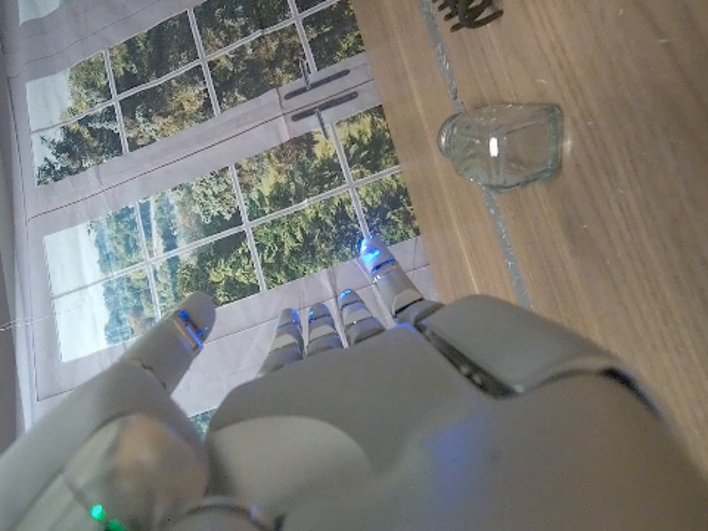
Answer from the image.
the surface at x=126, y=244 depth value	56.4cm
the surface at x=356, y=164 depth from viewpoint	59.2cm
d(the surface at x=248, y=295, the surface at x=592, y=137)	48.5cm
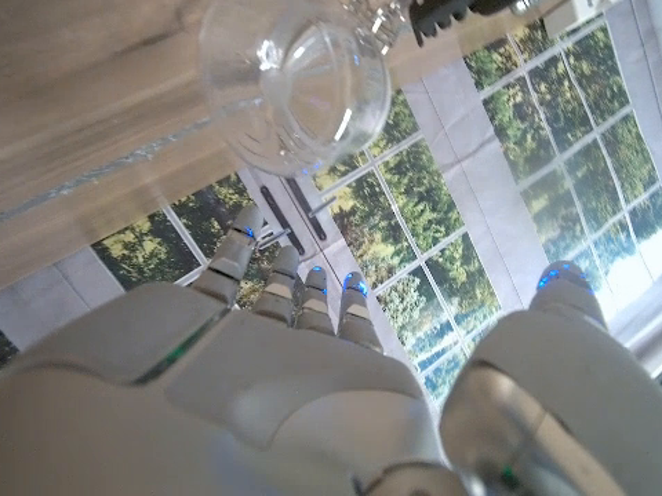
the surface at x=131, y=76 depth value	17.2cm
the surface at x=62, y=256 depth from viewpoint	48.6cm
d(the surface at x=131, y=76, the surface at x=62, y=256)	42.5cm
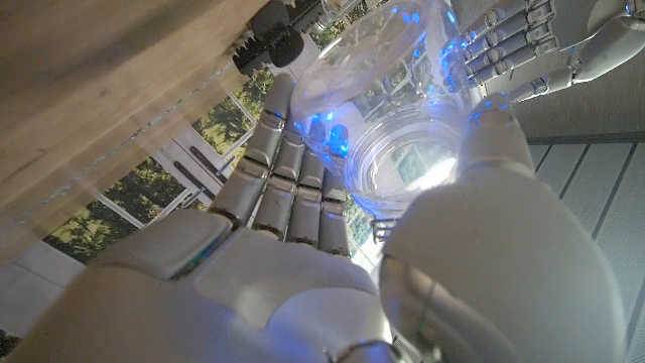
the surface at x=223, y=124 depth value	54.2cm
the surface at x=574, y=135 depth from viewpoint	168.3cm
d(the surface at x=559, y=132, the surface at x=223, y=124)	237.0cm
